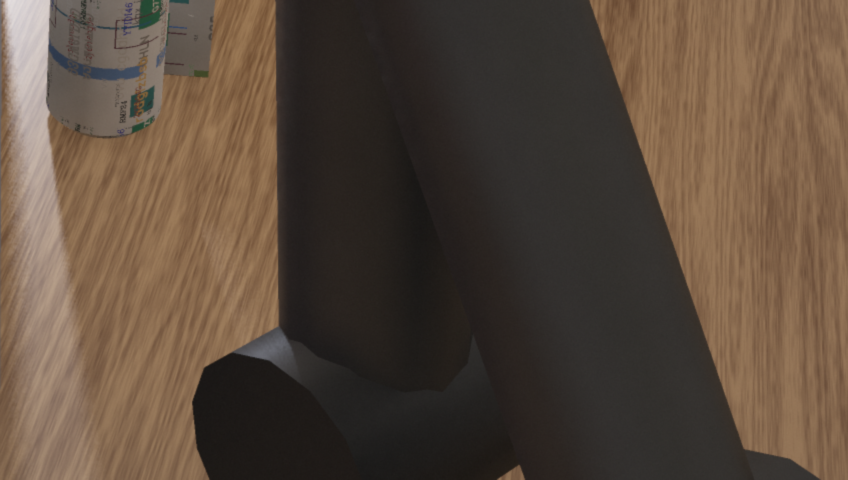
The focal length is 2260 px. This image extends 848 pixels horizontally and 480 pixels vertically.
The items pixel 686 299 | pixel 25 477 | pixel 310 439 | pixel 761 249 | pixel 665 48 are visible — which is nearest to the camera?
pixel 686 299

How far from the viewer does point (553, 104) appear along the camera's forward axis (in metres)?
0.796

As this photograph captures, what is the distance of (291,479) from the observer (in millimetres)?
935

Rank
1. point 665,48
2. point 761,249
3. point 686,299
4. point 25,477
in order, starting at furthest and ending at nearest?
point 665,48, point 761,249, point 25,477, point 686,299

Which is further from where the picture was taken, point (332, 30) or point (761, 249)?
point (761, 249)

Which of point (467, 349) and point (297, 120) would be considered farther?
point (467, 349)

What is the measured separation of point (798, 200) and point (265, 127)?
31.4 centimetres

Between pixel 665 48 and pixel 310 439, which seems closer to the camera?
pixel 310 439

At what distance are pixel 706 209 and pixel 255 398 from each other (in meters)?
0.446

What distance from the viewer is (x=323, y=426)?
905 millimetres

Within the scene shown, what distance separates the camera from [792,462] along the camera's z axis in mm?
866

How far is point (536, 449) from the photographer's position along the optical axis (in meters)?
0.822

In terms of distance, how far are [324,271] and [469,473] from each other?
0.117m

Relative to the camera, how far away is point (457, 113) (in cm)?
79.7

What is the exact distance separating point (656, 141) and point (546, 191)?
564mm

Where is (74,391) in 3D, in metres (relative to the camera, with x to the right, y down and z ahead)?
(-0.172, 0.075, 1.112)

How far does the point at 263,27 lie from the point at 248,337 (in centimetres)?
29.2

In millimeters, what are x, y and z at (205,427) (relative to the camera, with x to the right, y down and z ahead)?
(-93, 80, 966)

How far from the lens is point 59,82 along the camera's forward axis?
49.57 inches

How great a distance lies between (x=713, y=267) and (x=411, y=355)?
38.6cm

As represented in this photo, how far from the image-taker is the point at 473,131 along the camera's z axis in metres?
0.797

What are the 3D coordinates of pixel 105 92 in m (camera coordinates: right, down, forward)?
(-0.177, -0.082, 1.252)

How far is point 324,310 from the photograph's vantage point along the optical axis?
2.970 feet
